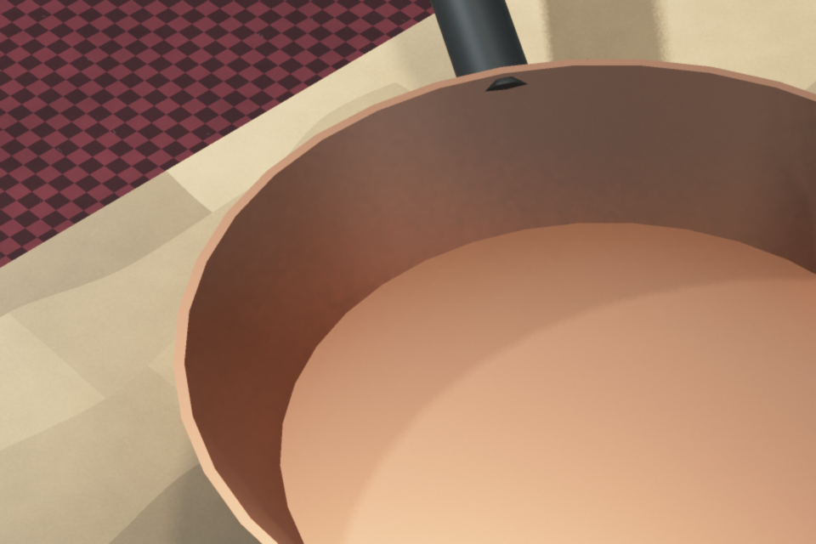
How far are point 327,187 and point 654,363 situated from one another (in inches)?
4.20

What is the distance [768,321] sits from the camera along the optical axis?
93.6cm

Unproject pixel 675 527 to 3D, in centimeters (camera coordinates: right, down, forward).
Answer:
(7.2, 6.9, 87.7)

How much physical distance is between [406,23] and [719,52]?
1.13 m

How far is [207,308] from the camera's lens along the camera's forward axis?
891mm

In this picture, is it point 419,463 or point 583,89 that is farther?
point 583,89

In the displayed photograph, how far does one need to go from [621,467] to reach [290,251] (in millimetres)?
115

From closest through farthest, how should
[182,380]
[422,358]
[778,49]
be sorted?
[182,380]
[422,358]
[778,49]

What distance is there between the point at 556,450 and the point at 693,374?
5.0 cm

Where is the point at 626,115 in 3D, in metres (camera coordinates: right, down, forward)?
(0.065, -0.046, 0.962)

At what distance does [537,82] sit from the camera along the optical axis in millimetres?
959

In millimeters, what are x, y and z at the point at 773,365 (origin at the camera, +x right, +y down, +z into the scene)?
(104, 26, 923)

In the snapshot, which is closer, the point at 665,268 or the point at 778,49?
the point at 665,268

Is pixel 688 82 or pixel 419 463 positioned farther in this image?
pixel 688 82

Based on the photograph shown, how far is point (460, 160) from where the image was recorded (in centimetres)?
95.8

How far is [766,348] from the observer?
0.93 meters

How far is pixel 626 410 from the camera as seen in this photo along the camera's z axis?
910mm

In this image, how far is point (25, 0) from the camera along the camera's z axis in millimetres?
2184

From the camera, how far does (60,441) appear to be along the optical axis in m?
0.91

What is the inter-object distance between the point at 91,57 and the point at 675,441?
1282mm

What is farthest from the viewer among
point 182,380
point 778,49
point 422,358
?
point 778,49

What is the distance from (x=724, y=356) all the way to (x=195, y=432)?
0.17 metres

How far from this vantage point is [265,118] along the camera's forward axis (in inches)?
39.92
